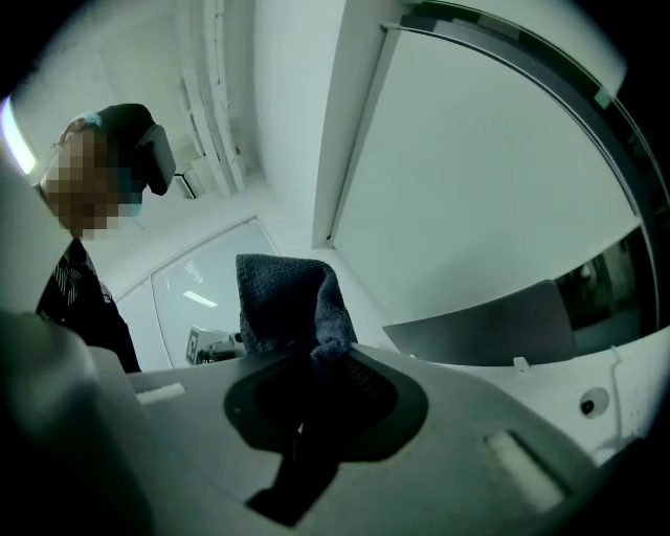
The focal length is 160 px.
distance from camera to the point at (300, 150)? 67.2 cm
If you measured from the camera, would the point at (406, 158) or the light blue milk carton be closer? This photo doesn't show any light blue milk carton.
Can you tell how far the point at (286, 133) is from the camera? 69.6 cm
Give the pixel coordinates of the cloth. (282, 298)
